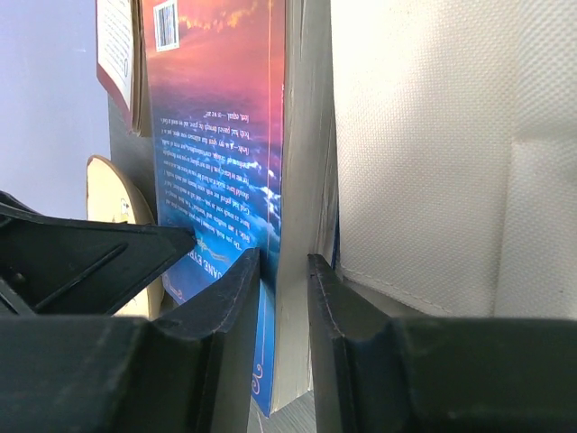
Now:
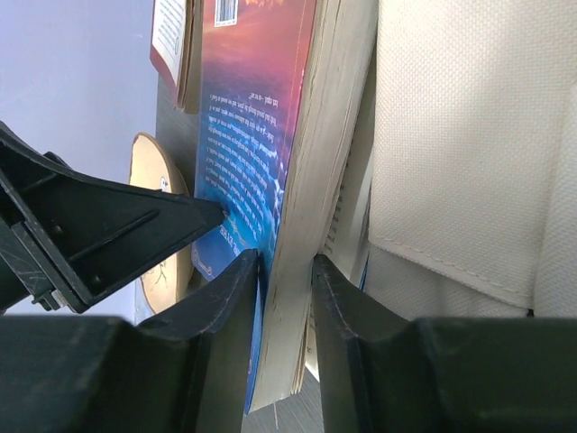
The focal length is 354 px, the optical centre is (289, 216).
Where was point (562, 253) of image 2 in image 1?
[515, 289]
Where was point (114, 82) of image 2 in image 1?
[59, 101]
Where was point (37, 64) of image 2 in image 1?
out of view
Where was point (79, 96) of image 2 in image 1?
[22, 118]
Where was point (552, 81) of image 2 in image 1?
[496, 135]
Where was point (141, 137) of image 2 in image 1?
[95, 160]
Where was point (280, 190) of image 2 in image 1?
moved
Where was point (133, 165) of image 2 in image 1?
[90, 187]
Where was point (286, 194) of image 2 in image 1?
moved
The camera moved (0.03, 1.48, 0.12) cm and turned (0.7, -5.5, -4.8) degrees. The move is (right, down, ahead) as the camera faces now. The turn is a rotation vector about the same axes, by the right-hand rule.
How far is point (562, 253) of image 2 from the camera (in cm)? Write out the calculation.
Same point in image 1: (515, 289)
Lens distortion: small
Corrected for the turn = (515, 289) rotated by (-0.7, 5.5, 4.8) degrees = (559, 320)
Disparity in y = 320 - 253 = 67 px
Pixels from centre = 320 - 216 = 104 px
Depth = (focal length * move down - pixels from centre * move ahead) / disparity = (354 * 1.48 - 104 * 0.12) / 67 = (523.92 - 12.48) / 67 = 511.44 / 67 = 7.6 cm
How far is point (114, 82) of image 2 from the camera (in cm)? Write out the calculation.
Same point in image 1: (59, 101)
Lens distortion: small
Corrected for the turn = (59, 101) rotated by (-0.7, 5.5, 4.8) degrees = (115, 95)
Disparity in y = 95 - 82 = 13 px
Pixels from centre = 95 - 216 = -121 px
Depth = (focal length * move down - pixels from centre * move ahead) / disparity = (354 * 1.48 - (-121) * 0.12) / 13 = (523.92 - (-14.52)) / 13 = 538.44 / 13 = 41.4 cm
